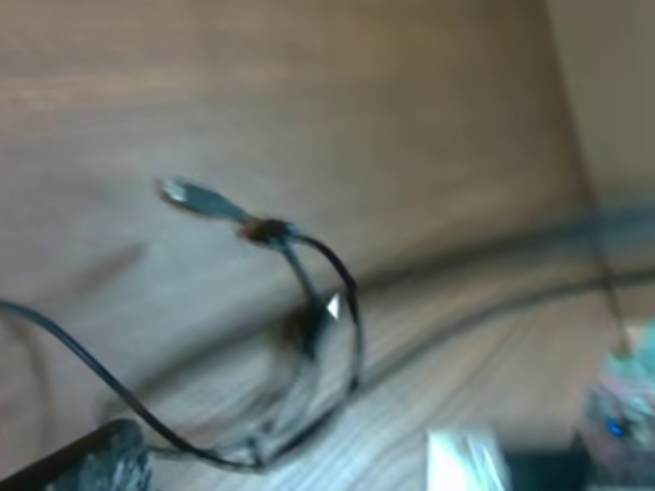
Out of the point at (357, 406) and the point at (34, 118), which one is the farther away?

the point at (357, 406)

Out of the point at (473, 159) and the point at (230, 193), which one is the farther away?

the point at (473, 159)

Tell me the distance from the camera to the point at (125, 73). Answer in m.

approximately 0.288 m

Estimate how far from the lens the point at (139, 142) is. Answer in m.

approximately 0.288 m

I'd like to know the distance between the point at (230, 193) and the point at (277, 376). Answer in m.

approximately 0.099 m

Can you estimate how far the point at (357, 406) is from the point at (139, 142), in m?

approximately 0.197 m

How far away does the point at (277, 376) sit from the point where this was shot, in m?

approximately 0.329 m

